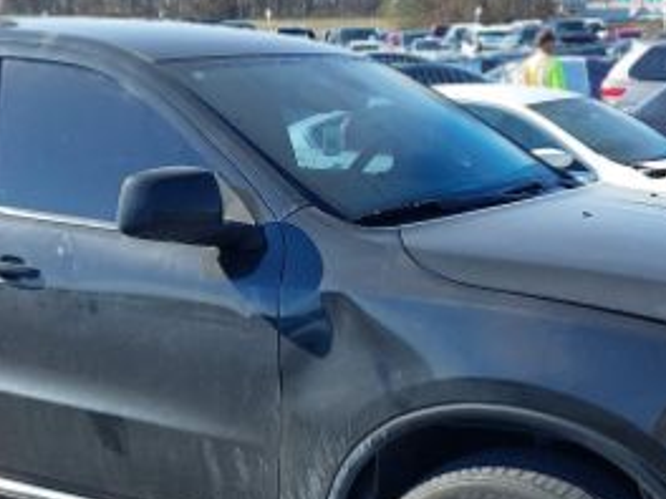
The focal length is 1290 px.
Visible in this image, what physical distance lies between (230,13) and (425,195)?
61687 millimetres

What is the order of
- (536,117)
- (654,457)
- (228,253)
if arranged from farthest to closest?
(536,117) → (228,253) → (654,457)

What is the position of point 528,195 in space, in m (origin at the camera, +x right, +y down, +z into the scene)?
(0.59, -0.16, 3.99)

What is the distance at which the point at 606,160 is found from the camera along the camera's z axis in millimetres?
8553

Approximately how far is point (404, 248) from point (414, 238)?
0.07 m

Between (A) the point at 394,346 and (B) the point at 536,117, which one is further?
(B) the point at 536,117

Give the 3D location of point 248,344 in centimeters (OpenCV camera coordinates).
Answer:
(-22, 25, 339)

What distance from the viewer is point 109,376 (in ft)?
12.0

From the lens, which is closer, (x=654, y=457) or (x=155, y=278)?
(x=654, y=457)

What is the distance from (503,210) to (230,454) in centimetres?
104

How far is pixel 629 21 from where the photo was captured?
6304cm

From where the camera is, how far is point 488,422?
3089mm

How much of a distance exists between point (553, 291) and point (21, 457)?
69.4 inches

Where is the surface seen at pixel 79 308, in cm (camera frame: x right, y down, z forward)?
(-73, 17, 368)

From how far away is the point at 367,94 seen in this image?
432 cm

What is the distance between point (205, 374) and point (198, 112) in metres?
0.74

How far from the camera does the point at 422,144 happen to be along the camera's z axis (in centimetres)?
410

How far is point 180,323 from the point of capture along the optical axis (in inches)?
138

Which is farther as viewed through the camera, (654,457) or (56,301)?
(56,301)

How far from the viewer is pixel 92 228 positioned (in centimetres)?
371

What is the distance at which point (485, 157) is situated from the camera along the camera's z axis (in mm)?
4213

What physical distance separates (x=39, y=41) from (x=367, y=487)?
1732 mm

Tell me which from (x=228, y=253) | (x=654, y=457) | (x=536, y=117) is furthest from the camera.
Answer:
(x=536, y=117)
